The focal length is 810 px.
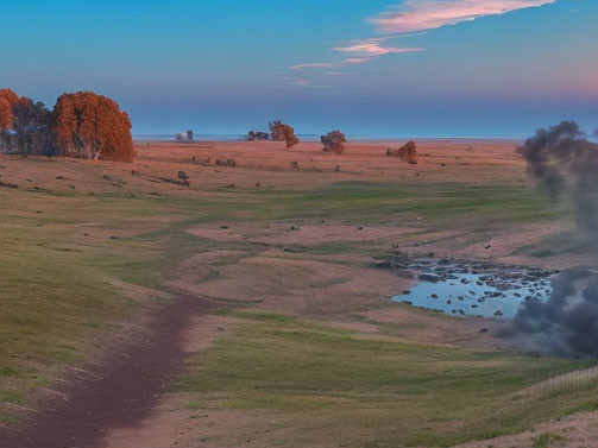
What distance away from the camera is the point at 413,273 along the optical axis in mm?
58592

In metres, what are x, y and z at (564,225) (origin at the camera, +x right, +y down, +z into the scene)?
(21.93, 0.05, 69.49)

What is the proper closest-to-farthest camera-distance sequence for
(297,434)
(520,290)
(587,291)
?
(297,434), (587,291), (520,290)

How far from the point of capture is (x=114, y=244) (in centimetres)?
6267

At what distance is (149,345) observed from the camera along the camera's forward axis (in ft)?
108

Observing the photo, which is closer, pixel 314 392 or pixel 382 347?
pixel 314 392

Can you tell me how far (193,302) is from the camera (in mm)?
44748

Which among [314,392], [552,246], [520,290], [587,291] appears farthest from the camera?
[552,246]

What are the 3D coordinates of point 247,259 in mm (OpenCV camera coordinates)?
(-3612, 2492, 56432)

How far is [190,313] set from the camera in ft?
136

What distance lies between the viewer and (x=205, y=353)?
3201cm

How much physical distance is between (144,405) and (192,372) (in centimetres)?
464

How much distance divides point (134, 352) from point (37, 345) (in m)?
4.24

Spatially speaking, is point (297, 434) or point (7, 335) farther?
point (7, 335)

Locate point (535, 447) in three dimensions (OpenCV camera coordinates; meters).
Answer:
(4.06, 3.86, 14.57)

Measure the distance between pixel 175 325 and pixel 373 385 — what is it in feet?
43.7

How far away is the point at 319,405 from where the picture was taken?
23729mm

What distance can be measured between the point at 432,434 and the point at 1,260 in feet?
109

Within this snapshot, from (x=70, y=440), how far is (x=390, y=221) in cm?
6296

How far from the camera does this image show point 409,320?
43440mm

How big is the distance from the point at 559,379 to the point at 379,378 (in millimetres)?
7181

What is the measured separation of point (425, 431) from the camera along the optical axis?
62.0ft

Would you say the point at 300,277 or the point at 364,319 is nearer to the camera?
the point at 364,319
